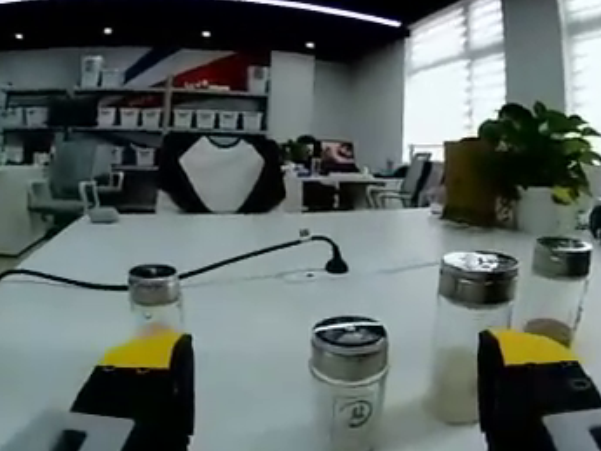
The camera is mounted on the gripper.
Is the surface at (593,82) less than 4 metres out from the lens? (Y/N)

Y.

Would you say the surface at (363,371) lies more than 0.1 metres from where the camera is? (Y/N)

Y.

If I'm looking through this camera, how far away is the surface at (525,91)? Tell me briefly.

It's roughly 2.38 metres from the lens.

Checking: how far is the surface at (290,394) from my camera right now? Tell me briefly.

Looks like 0.27 metres.

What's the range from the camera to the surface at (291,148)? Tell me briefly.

Approximately 3.27 metres.

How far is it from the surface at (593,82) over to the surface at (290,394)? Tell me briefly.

roughly 2.76 metres

